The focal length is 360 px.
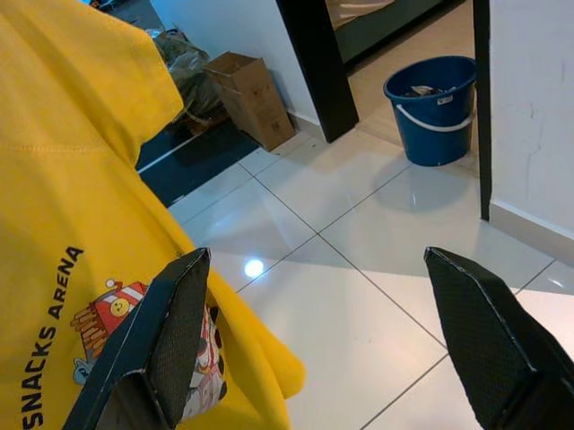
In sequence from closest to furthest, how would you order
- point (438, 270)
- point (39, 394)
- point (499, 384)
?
point (499, 384), point (438, 270), point (39, 394)

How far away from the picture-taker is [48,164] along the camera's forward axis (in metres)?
0.249

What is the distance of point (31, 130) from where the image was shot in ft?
0.811

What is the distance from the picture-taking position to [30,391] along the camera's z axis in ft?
0.769

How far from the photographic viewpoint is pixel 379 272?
3.268 ft

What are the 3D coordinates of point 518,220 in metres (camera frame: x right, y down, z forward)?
(0.582, 0.027, 0.890)

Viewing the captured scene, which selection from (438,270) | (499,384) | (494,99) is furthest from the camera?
(494,99)

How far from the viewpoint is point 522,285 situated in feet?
2.766

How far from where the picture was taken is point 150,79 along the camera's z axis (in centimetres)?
26.0

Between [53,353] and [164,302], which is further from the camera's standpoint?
[53,353]

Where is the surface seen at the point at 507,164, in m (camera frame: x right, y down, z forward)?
(0.521, -0.107, 0.839)

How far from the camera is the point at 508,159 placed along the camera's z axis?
82.8 cm

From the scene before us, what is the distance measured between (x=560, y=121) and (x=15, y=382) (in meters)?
0.892

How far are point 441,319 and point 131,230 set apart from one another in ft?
0.679

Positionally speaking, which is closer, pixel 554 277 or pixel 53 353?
pixel 53 353

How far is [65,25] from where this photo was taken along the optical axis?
0.247m

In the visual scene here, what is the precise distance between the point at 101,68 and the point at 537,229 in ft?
3.170

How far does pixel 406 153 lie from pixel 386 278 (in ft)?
1.657

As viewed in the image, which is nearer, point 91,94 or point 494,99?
point 91,94

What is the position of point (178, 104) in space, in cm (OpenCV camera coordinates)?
(-8.7, -8.8, 30.0)

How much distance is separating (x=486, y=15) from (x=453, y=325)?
78.8cm

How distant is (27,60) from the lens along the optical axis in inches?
9.53
